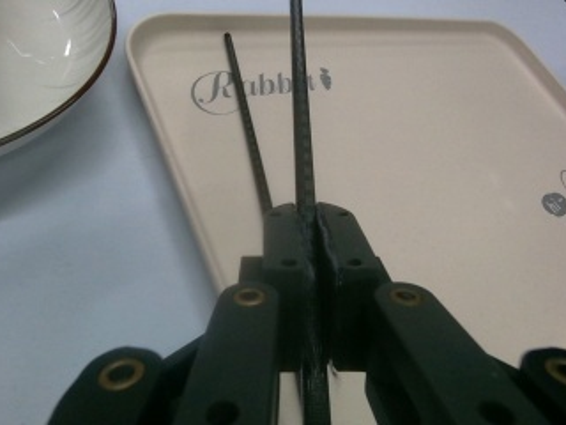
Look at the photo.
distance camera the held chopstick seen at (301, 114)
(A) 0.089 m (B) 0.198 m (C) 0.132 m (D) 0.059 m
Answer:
(C)
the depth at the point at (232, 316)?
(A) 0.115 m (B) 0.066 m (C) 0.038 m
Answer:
(B)
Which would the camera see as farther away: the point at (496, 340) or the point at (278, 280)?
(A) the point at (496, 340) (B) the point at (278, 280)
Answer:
(A)
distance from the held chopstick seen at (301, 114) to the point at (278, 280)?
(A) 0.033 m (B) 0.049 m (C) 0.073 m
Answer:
(C)
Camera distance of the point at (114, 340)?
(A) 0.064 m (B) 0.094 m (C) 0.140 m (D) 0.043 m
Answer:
(C)
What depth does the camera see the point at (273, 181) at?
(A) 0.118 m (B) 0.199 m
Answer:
(B)
